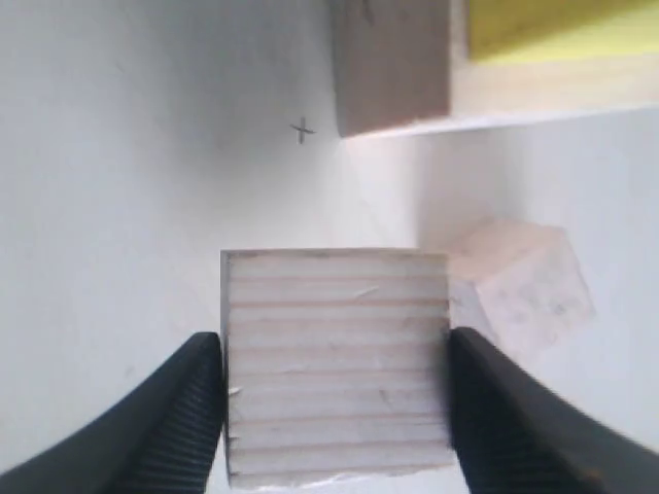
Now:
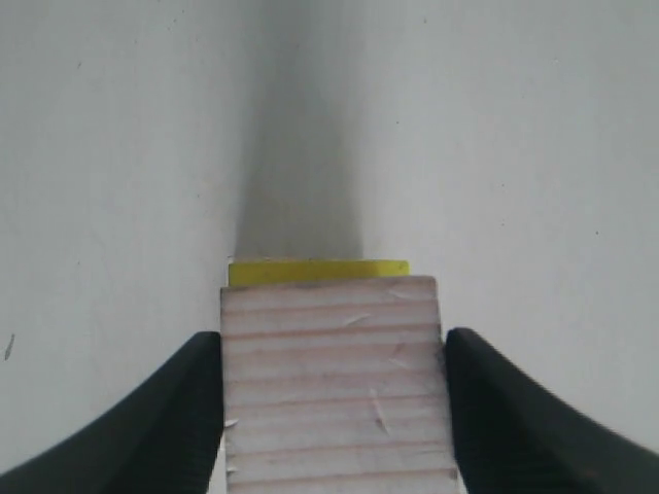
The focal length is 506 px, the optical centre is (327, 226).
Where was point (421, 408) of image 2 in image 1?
moved
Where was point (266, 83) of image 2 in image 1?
out of view
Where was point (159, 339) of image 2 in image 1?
[219, 23]
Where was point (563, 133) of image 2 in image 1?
out of view
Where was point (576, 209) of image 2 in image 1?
out of view
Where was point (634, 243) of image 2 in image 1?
out of view
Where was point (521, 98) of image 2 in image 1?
out of view
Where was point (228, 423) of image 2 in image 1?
moved
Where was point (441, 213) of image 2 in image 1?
out of view
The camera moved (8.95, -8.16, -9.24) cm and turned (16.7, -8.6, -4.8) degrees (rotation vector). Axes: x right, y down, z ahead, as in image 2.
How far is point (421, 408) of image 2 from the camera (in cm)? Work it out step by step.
Match in image 1: it moved, so can't triangulate
Depth ~ 11.0 cm
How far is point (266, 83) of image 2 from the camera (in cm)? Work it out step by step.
Match in image 1: out of view, so can't triangulate
Depth ~ 32.3 cm
